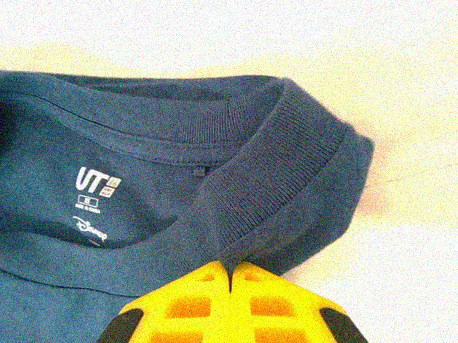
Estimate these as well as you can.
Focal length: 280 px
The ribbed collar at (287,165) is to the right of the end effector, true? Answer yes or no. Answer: Yes
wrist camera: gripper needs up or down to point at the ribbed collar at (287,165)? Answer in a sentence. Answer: Go up to aim at the ribbed collar at (287,165).
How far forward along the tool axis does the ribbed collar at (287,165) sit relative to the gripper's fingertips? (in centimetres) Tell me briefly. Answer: The ribbed collar at (287,165): 2.0 centimetres.
